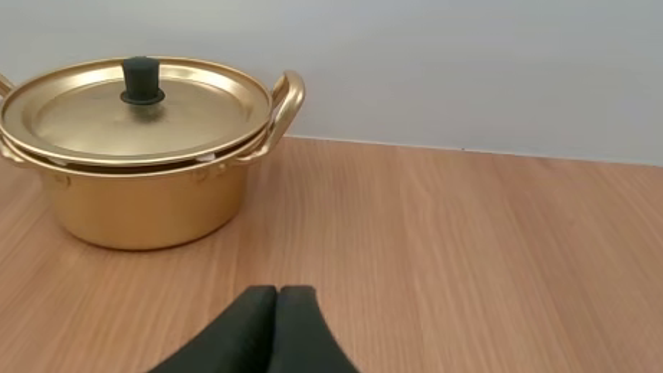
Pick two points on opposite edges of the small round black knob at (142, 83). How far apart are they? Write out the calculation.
Real span ~ 3.0 cm
Edges: (142, 56), (142, 104)
Span in pixels = 104 - 56 = 48 px
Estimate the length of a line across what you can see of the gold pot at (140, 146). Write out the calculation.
Real span ~ 11.8 cm
Edges: (129, 59), (129, 249)
Span in pixels = 249 - 59 = 190 px
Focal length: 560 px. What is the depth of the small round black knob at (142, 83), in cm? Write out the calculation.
Distance = focal length * real span / span in pixels = 560 * 3.0 / 48 = 35.0 cm
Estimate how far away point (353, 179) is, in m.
0.447
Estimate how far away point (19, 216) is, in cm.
37.3
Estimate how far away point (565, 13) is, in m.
0.444
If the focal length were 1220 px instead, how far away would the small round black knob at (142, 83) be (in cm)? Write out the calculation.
Distance = focal length * real span / span in pixels = 1220 * 3.0 / 48 = 76.2 cm
